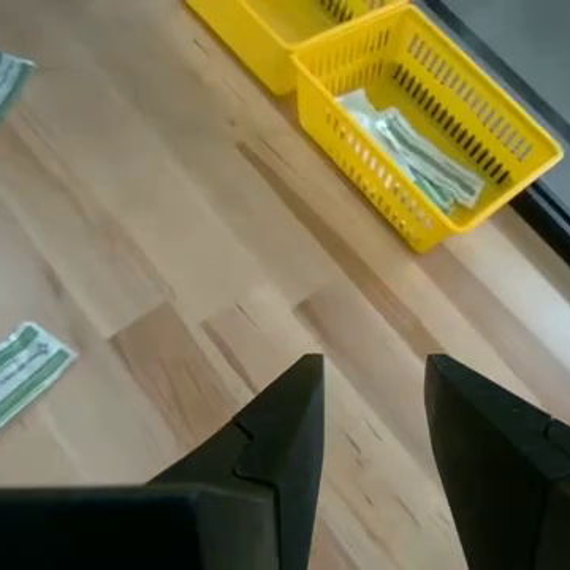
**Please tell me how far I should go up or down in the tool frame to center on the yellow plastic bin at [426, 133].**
up by 1.1 in

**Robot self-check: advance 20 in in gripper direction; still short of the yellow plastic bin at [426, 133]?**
no

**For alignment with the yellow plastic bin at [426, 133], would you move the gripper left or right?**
right

